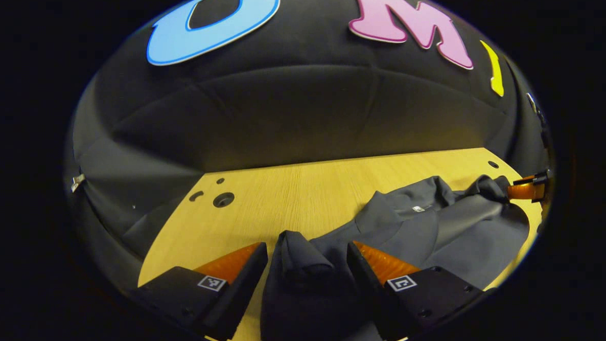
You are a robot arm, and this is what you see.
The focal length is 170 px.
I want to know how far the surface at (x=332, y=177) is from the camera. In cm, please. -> 35.4
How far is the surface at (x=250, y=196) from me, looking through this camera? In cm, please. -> 33.9
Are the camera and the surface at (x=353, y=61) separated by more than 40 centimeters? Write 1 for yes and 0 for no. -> 0
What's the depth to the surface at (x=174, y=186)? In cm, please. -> 40.0
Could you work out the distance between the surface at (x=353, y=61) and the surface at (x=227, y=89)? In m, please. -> 0.231
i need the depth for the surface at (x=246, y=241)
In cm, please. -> 23.6
